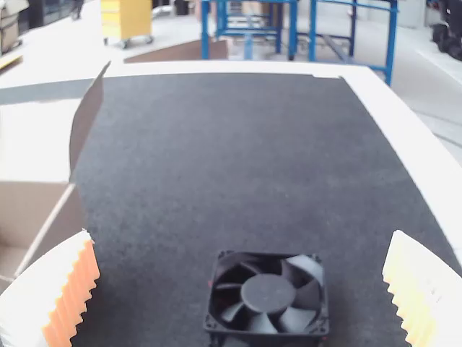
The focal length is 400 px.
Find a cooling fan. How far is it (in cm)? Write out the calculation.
Pixel: (268, 298)
Opposite edges: (208, 298), (326, 298)
Span in pixels = 326 - 208 = 118 px
Physical span ≈ 9.3 cm
Depth = focal length * physical span / span in pixels = 400 * 9.3 / 118 = 31.5 cm
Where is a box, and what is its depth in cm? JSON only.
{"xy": [44, 135], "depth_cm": 37.2}
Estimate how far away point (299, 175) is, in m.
0.525
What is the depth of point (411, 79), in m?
3.902
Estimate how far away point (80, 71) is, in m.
1.033
